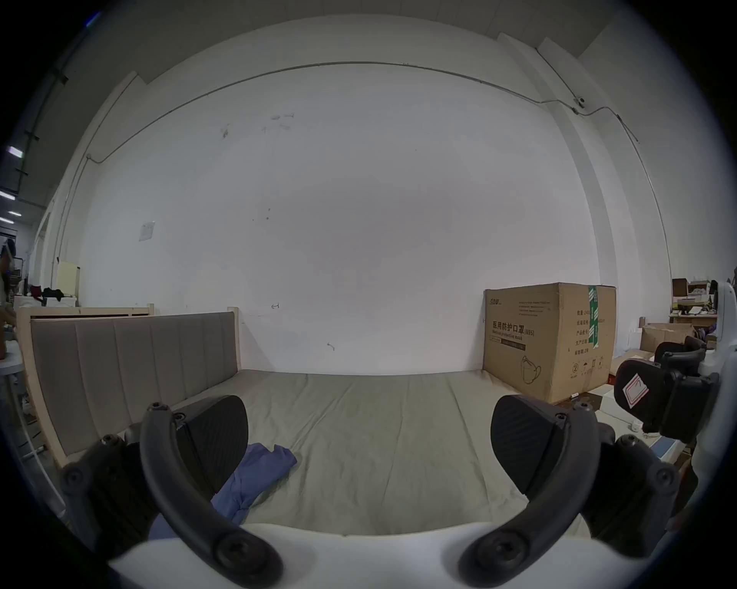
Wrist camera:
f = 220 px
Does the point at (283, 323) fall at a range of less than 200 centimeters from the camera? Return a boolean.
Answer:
true
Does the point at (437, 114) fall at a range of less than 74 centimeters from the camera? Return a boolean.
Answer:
false
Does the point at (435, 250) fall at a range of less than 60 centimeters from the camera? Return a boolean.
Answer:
false
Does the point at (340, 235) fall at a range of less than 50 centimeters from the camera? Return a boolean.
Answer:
false
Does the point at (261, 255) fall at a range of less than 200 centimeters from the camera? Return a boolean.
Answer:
true
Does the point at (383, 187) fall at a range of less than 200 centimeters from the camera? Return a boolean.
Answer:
true
